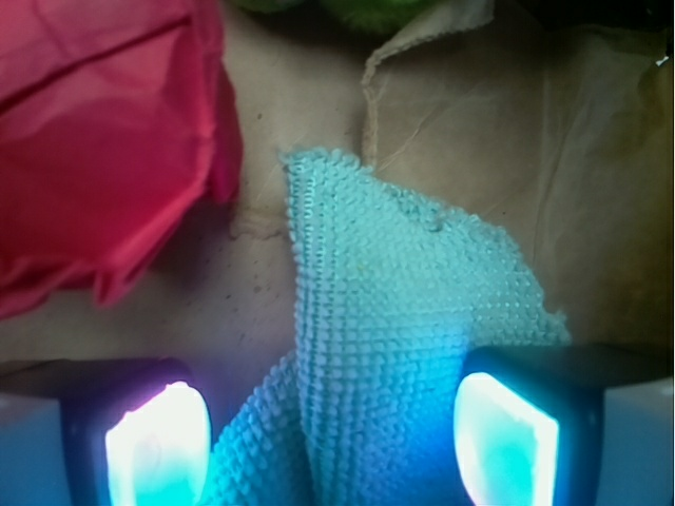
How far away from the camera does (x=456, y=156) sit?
0.085 m

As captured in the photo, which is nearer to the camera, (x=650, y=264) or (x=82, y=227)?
(x=82, y=227)

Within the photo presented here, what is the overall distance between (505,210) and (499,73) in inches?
1.39

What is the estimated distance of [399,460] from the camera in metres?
0.070

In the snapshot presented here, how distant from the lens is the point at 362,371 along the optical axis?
69mm

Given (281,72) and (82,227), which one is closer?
(82,227)

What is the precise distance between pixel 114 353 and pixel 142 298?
1.3 cm

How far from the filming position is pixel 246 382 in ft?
0.263

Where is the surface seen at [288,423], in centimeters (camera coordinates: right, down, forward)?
(-0.7, 3.5, 7.3)

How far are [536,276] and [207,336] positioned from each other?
3.29 inches

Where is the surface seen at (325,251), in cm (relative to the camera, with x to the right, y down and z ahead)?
(0.1, -0.1, 7.3)

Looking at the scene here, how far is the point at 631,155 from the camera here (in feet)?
0.257

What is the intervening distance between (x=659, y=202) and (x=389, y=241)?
0.219 ft

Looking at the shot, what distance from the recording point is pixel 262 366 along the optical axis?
3.19 inches

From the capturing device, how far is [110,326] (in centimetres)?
7.4

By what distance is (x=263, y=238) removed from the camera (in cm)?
8.2

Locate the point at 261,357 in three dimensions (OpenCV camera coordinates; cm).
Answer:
(-1.4, 2.3, 8.1)

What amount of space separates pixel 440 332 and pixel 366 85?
5.4 centimetres

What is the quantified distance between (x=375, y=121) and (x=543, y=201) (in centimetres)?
5.1

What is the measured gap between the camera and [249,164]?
82 mm

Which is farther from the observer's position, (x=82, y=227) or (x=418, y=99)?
(x=418, y=99)
